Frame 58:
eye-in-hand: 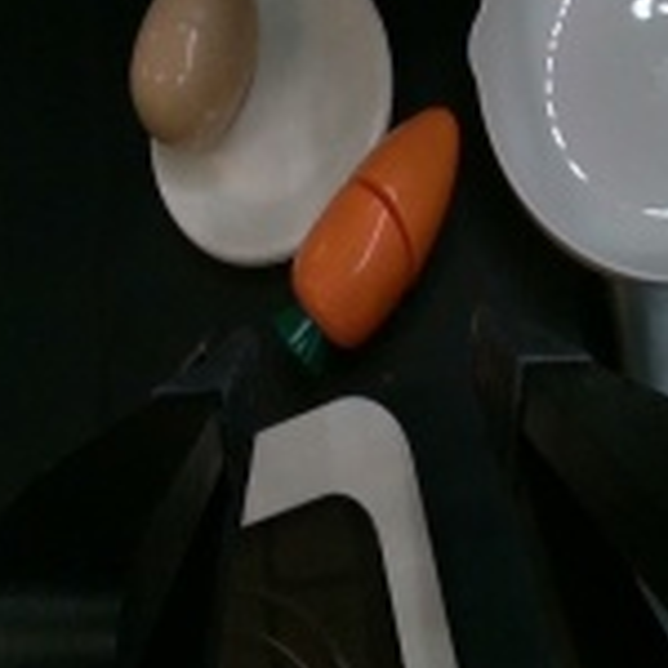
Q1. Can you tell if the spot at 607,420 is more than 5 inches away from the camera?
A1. no

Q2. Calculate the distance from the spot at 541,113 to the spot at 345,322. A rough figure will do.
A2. roughly 4 inches

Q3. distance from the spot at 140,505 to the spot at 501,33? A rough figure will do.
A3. roughly 9 inches

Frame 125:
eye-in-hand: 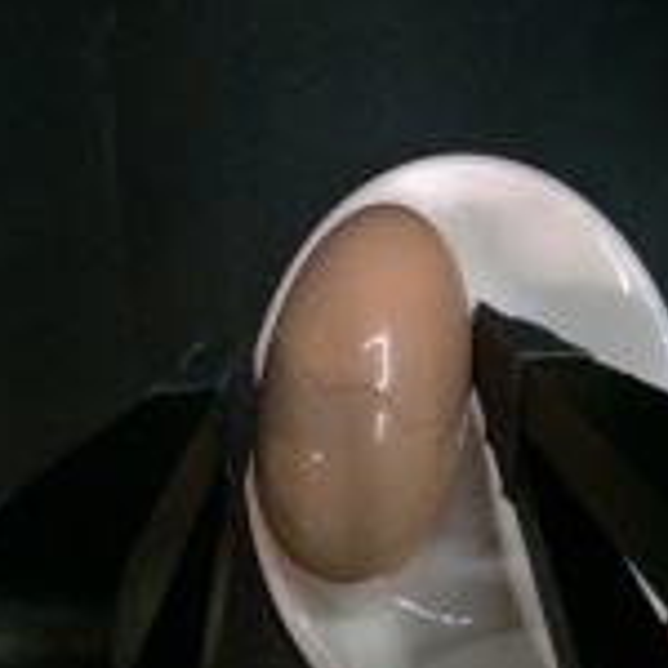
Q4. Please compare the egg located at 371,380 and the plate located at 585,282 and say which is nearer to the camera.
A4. the egg

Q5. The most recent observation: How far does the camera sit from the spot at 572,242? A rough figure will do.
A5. roughly 7 inches

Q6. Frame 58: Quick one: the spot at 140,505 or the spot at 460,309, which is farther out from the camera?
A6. the spot at 460,309

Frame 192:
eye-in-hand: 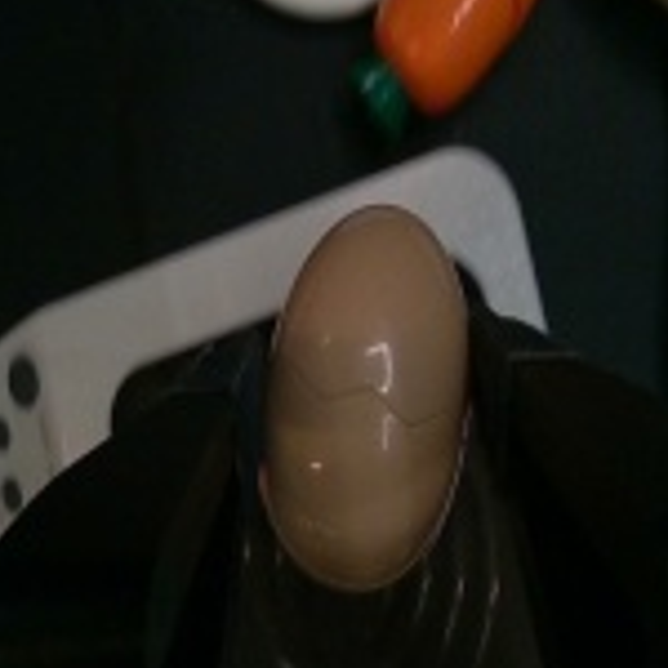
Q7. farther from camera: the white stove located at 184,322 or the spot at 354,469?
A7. the white stove located at 184,322

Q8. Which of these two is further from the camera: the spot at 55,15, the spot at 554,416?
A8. the spot at 55,15

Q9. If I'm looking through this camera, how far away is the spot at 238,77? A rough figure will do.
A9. roughly 10 inches

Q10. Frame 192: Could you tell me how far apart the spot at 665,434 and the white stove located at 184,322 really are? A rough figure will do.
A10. roughly 6 inches

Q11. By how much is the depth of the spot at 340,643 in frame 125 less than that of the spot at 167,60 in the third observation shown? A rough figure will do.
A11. 3 inches

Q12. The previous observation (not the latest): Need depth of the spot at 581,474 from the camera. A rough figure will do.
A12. roughly 4 inches

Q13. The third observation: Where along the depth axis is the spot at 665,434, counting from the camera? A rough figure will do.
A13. roughly 4 inches

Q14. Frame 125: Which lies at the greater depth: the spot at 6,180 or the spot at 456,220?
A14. the spot at 6,180

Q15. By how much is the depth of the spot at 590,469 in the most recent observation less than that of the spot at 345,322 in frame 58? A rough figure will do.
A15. 6 inches

